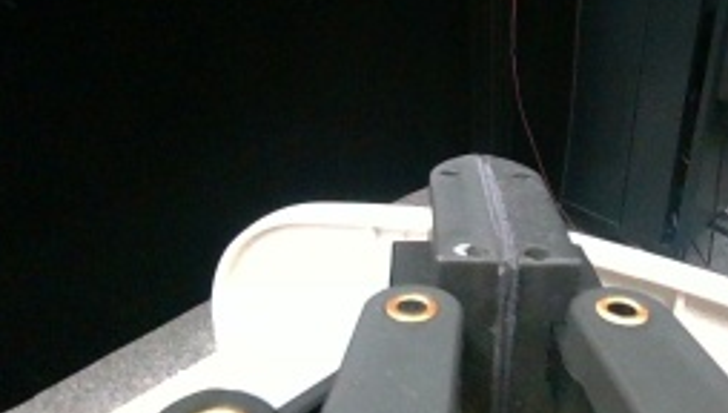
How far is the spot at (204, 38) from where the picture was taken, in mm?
about 1104 mm
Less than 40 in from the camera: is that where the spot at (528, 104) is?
nope
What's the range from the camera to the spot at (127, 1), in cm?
about 100.2 cm
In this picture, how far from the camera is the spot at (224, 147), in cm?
about 121.6 cm
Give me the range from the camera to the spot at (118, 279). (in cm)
about 119.3 cm
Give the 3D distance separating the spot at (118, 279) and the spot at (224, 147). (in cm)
about 30.6 cm
